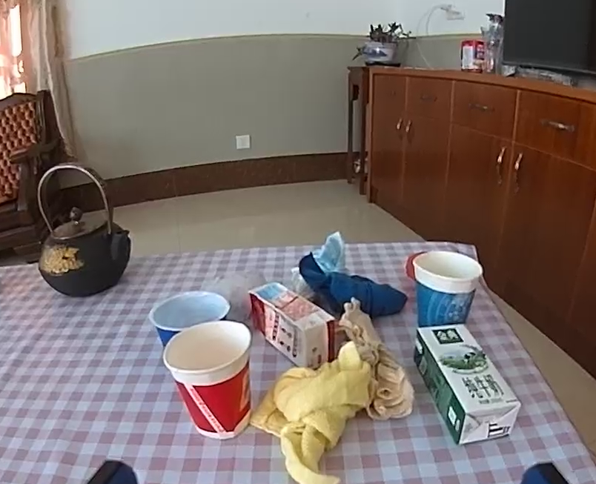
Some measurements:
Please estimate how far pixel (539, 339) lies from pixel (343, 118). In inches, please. My estimate is 81.1 in.
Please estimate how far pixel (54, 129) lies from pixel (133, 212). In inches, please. My estimate is 29.0 in.
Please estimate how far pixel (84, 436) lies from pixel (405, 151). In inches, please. My estimate is 76.9 in.
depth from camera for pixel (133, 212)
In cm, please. Depth: 261.6 cm.
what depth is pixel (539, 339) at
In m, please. 1.236 m or so.
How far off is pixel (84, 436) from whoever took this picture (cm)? Roughly 35.6 cm from the viewpoint.
